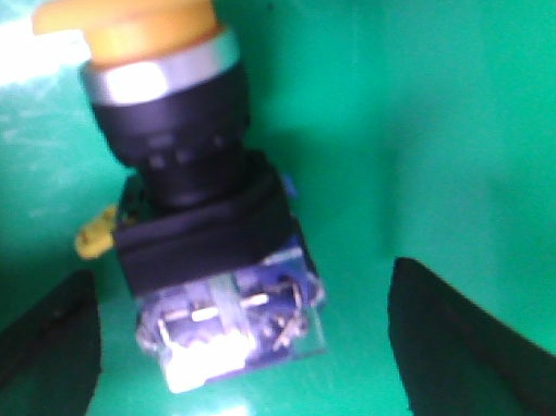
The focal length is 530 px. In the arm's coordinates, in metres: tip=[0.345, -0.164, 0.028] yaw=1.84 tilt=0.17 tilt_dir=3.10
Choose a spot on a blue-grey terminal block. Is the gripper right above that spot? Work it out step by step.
Blue-grey terminal block: pixel (233, 331)
Going straight down, the gripper lands at: (250, 306)
Gap right in the picture ≈ -0.004 m
Gap up in the picture ≈ 0.000 m
Picture right, in the arm's axes = (cos(yaw), sin(yaw)) = (cos(1.84), sin(1.84)) = (-0.266, 0.964)
Picture up, in the arm's axes = (-sin(yaw), cos(yaw)) = (-0.964, -0.266)
Move = gap right × picture right + gap up × picture up = -0.004 × (-0.266, 0.964) + 0.000 × (-0.964, -0.266) = (0.001, -0.004) m
Goal = tip + move = (0.345, -0.164) + (0.001, -0.004) = (0.346, -0.168) m
Distance to move = √(0.001² + (-0.004)²) = 0.004 m
Lined up (within 0.02 m)? 0.004 < 0.02, so yes
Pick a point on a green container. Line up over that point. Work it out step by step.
Green container: pixel (462, 86)
Going straight down, the gripper lands at: (250, 306)
Gap right in the picture ≈ 0.054 m
Gap up in the picture ≈ 0.045 m
Picture right, in the arm's axes = (cos(yaw), sin(yaw)) = (cos(1.84), sin(1.84)) = (-0.266, 0.964)
Picture up, in the arm's axes = (-sin(yaw), cos(yaw)) = (-0.964, -0.266)
Move = gap right × picture right + gap up × picture up = 0.054 × (-0.266, 0.964) + 0.045 × (-0.964, -0.266) = (-0.058, 0.040) m
Goal = tip + move = (0.345, -0.164) + (-0.058, 0.040) = (0.287, -0.124) m
Distance to move = √((-0.058)² + 0.040²) = 0.070 m
Lined up already (within 0.02 m)? 0.070 ≥ 0.02, so no
